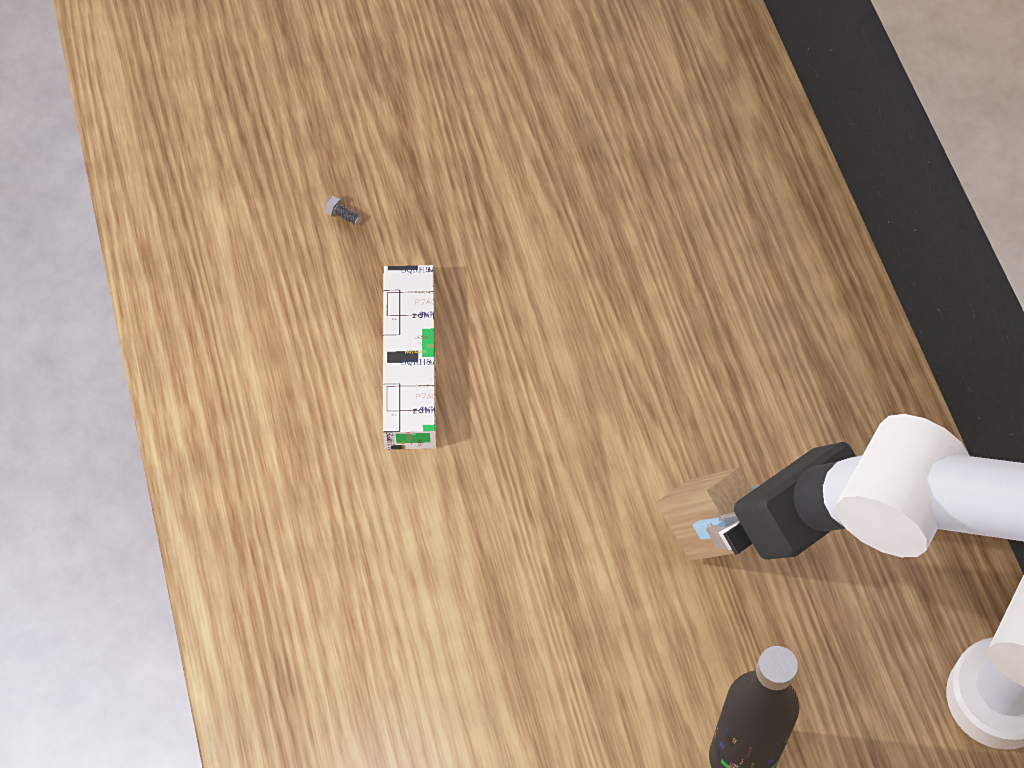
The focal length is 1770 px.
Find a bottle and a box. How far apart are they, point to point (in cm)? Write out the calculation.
Bottle: pixel (757, 714), depth ≈ 141.8 cm
Box: pixel (409, 358), depth ≈ 172.8 cm
Offset across the image ≈ 41.4 cm
Depth offset = 172.8 - 141.8 = 31.0 cm
Straight-line distance = √(offset across the image² + depth offset²) = √(41.4² + 31.0²) = 51.7 cm
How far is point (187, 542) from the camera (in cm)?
167.1
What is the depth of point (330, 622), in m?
1.632
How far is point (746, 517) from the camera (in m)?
1.448
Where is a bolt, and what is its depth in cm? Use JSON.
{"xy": [341, 211], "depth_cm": 184.2}
